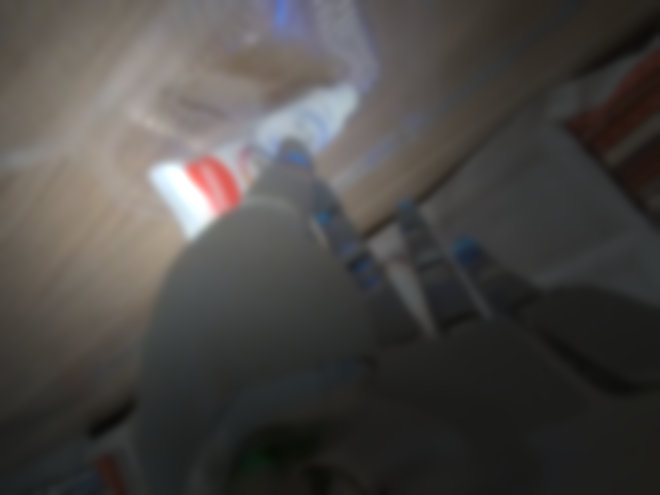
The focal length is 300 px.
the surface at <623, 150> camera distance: 38.6cm
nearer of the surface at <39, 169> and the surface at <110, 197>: the surface at <39, 169>
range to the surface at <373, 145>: 27.0cm
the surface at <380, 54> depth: 18.3cm
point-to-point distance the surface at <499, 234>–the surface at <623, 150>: 16.5cm
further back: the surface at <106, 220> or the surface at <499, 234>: the surface at <499, 234>
